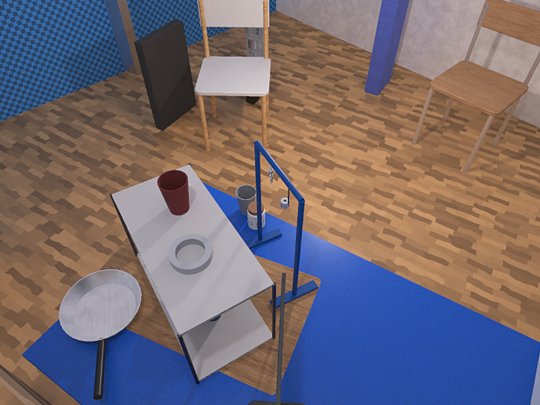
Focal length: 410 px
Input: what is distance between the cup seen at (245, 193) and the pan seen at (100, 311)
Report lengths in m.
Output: ~0.63 m.
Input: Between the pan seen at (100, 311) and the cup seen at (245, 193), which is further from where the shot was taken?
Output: The cup.
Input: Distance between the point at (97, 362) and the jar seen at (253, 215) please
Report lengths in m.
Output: ~0.64 m.
